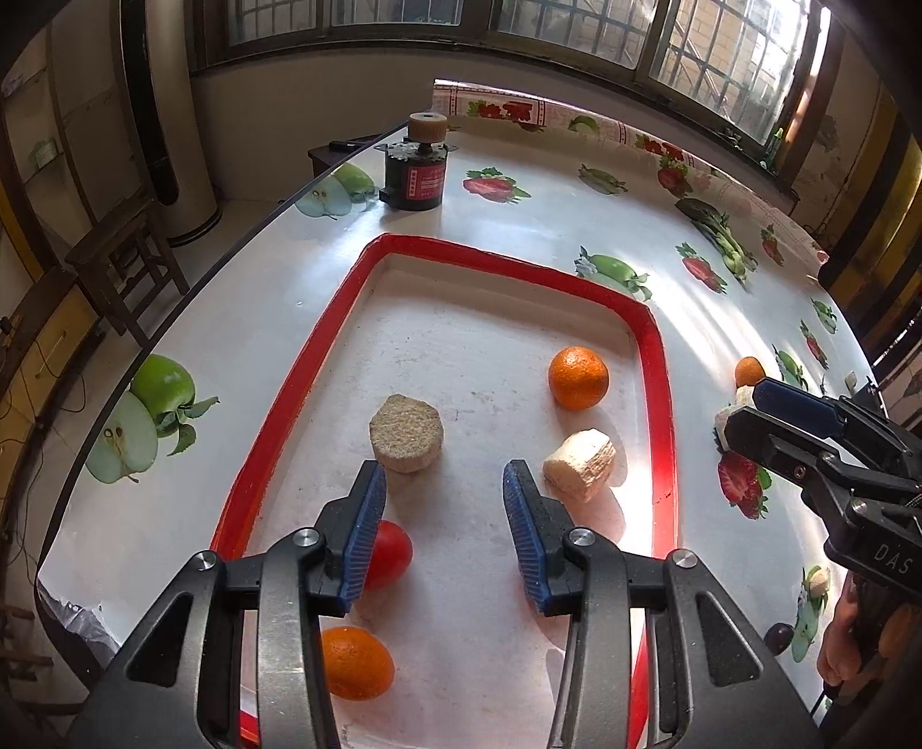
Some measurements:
the green fruit near (161, 383) vs the cork lid near (427, 125) nearer camera = the green fruit
the tan chunk near (404, 430) real width = 3.4 centimetres
direct distance the green fruit near (161, 383)–the tan chunk near (404, 430) = 15.7 centimetres
distance camera to the tan chunk near (404, 430) = 15.7 centimetres
